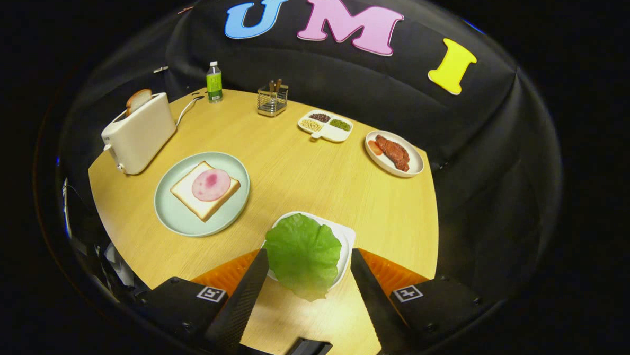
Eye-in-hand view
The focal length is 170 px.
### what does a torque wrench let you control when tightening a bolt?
The torque applied

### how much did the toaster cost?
Can't tell from the photo

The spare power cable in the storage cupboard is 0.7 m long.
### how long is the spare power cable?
0.7 m

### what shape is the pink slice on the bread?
Roughly round

### Checking: how far is the bread @ (188, 195) from my camera right now, in cm? Round it. Don't use digits.
Twenty-seven centimetres

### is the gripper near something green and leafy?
Yes, a green leaf is right between the fingers.

